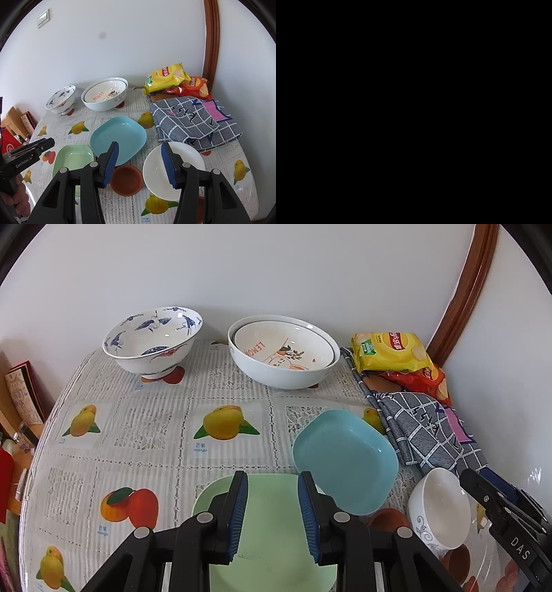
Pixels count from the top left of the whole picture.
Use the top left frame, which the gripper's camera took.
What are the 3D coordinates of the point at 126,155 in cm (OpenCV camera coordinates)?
(-3.6, 9.5, 25.7)

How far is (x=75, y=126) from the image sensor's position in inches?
13.40

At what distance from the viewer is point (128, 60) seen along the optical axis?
43.3 cm

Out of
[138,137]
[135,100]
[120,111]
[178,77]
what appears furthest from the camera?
[135,100]

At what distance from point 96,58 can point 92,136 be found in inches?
13.86

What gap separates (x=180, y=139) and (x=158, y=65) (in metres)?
0.39

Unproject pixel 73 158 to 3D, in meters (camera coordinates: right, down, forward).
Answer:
(-0.193, 0.118, 0.249)

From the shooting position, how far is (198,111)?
297mm

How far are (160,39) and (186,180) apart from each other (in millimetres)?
507

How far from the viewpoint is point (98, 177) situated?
6.4 centimetres

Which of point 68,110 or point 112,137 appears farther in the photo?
point 68,110

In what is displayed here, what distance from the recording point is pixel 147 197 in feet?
0.60

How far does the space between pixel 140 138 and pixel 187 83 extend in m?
0.28

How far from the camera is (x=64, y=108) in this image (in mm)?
370

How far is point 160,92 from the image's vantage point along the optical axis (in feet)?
1.41

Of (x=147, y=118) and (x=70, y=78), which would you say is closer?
(x=147, y=118)

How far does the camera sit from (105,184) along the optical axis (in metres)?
0.06

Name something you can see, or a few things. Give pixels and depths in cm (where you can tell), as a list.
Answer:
- larger white bowl [105,95]: 45.2 cm
- blue square plate [119,138]: 29.6 cm
- folded grey checked cloth [195,119]: 28.8 cm
- small white bowl [156,171]: 20.3 cm
- blue-patterned bowl [61,101]
- small brown dish [127,180]: 20.5 cm
